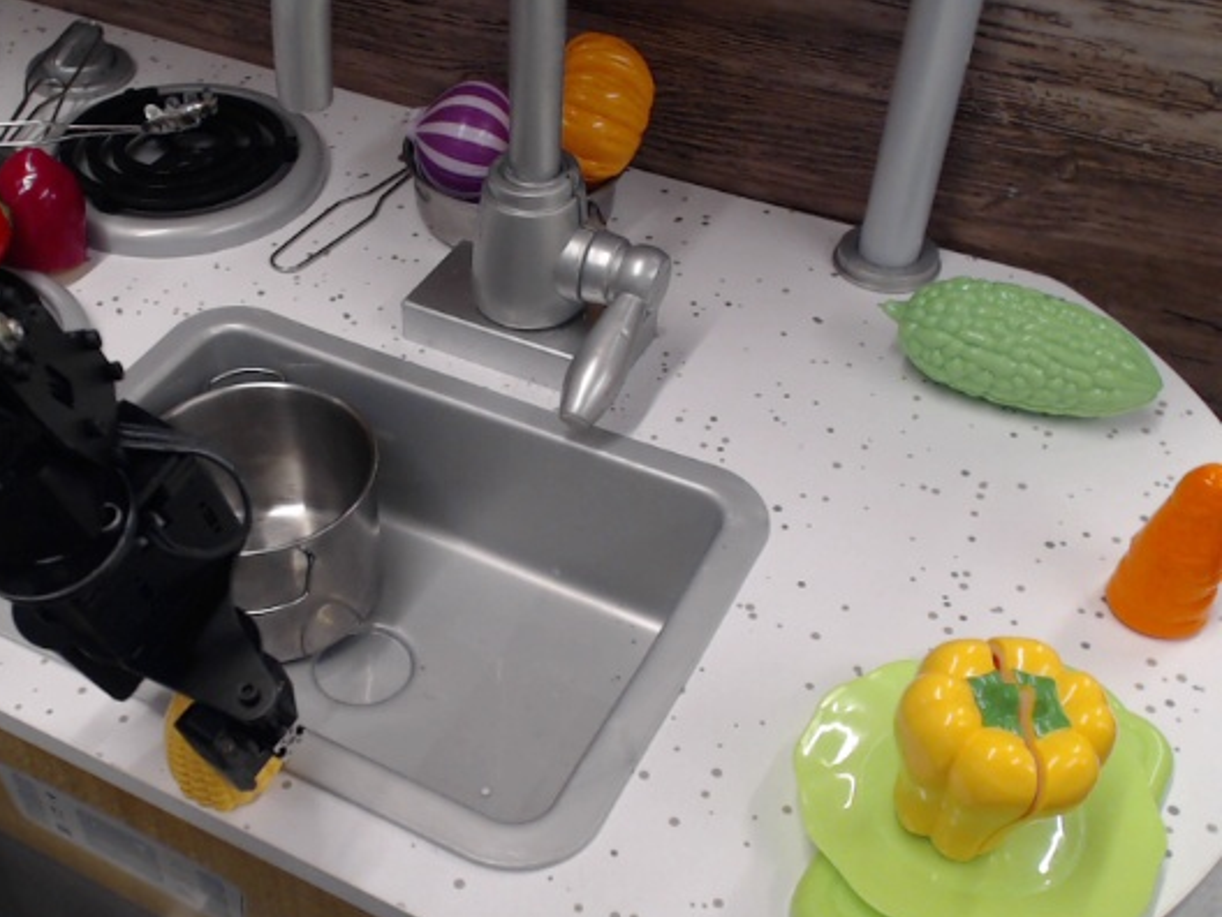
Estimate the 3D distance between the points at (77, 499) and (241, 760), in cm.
9.5
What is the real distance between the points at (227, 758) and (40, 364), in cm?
12.6
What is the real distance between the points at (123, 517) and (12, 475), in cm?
3.4
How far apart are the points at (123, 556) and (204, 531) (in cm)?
2.7
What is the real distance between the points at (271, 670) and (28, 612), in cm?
7.4
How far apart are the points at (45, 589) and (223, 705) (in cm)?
5.4
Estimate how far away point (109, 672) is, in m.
0.414
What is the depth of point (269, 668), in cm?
36.3
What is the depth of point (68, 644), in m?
0.392
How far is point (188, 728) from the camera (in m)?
0.359
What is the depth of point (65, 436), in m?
0.287
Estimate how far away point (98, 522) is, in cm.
31.7
